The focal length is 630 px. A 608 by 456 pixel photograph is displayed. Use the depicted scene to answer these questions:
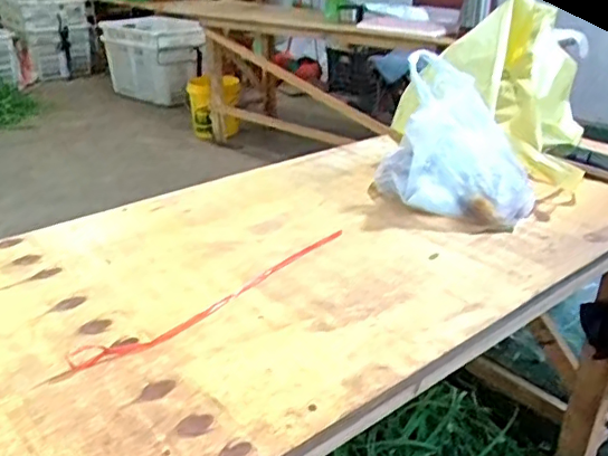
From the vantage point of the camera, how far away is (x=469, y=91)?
0.80 metres

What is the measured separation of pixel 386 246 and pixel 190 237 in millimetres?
221

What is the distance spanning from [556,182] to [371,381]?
494 mm

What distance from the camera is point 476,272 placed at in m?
0.64

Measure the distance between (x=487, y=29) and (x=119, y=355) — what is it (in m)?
0.81

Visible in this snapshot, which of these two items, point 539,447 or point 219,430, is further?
point 539,447

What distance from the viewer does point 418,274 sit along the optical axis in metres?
0.63

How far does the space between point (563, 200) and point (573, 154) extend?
0.826ft

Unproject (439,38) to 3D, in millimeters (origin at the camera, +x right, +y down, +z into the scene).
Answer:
(483, -673, 2228)

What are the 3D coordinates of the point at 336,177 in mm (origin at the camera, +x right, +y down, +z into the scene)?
(46, -71, 876)

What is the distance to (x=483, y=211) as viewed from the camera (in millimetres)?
733

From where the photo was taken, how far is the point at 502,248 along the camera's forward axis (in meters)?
0.68

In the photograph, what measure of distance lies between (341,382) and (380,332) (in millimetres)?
79

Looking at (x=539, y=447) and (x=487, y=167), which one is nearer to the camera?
(x=487, y=167)

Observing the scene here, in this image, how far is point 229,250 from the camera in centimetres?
68.7

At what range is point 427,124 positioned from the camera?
2.475 feet

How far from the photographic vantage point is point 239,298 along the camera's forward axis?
0.59 meters

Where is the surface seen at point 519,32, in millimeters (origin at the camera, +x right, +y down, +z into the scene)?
(367, -332, 1068)

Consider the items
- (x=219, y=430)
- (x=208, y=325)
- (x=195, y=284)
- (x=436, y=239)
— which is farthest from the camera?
(x=436, y=239)

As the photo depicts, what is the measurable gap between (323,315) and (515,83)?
0.70m

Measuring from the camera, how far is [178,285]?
0.62 m

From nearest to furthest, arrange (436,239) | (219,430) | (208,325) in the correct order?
(219,430), (208,325), (436,239)

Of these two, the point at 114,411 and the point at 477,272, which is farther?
the point at 477,272
